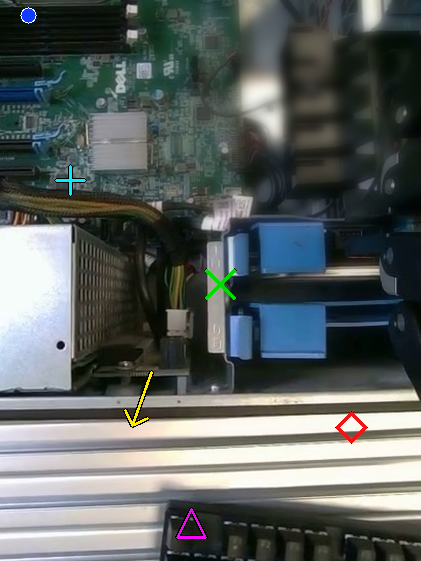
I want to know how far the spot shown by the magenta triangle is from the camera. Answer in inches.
approximately 11.2 in
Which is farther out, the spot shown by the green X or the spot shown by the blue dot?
the spot shown by the blue dot
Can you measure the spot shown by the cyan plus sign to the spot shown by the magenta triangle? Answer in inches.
approximately 10.1 in
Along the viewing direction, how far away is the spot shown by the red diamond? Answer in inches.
approximately 12.7 in
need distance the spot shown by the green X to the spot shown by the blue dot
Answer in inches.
approximately 11.2 in
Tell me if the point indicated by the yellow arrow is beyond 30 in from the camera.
nope
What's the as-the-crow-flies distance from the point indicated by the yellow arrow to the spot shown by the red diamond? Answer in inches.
approximately 6.7 in
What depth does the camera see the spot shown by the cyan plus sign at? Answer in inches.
approximately 11.6 in
